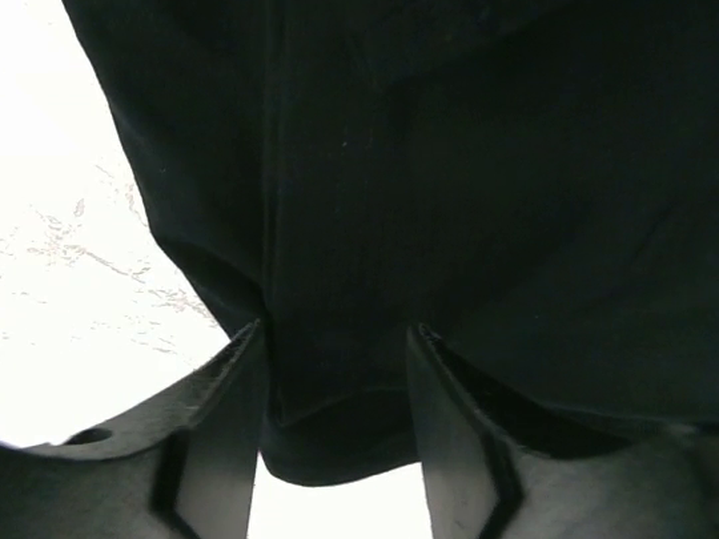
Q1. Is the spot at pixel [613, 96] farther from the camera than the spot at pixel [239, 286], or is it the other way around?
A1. the spot at pixel [239, 286]

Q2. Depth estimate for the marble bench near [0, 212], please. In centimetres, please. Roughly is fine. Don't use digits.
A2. fifteen centimetres

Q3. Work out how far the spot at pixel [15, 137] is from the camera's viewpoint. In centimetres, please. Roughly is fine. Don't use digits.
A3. thirteen centimetres

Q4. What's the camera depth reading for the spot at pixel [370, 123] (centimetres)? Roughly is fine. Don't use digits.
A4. twelve centimetres

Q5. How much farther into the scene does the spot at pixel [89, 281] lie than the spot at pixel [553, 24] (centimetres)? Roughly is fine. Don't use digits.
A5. six centimetres

